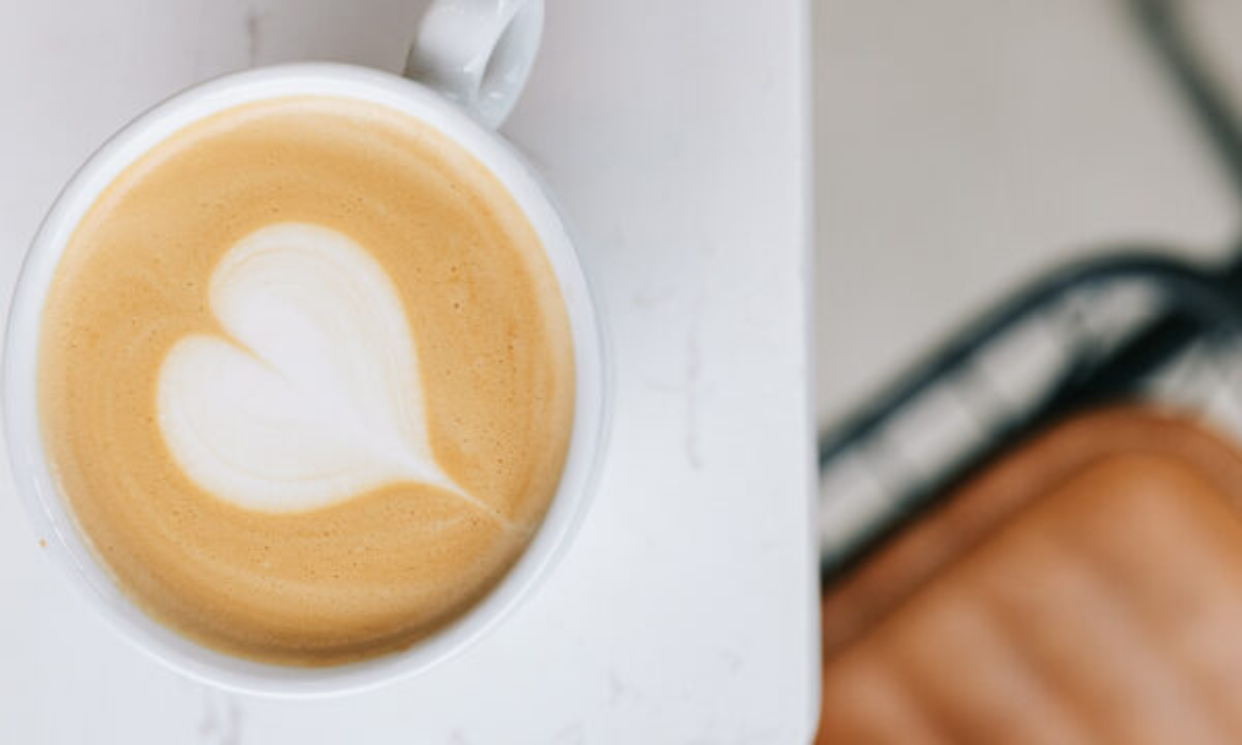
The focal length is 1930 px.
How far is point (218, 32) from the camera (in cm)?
32.9
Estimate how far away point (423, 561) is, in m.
0.302
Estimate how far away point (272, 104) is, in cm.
29.6
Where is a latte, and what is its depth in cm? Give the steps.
Position in the image: (307, 379)
Edge pixels: (294, 98), (315, 661)
Span in pixels = √((315 − 294)² + (661 − 98)²) = 563 px
Actual span ≈ 8.8 cm
Depth = focal length × actual span ÷ span in pixels = 1930 × 8.8 ÷ 563 = 30.2 cm
